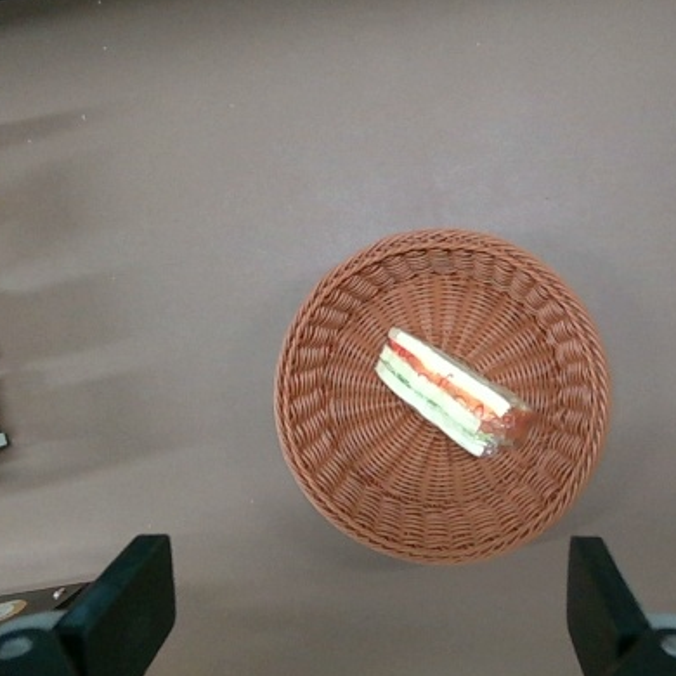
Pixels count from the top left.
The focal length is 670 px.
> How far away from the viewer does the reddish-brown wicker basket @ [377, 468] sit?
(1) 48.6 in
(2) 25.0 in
2
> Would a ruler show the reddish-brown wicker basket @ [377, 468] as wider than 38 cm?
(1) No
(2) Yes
1
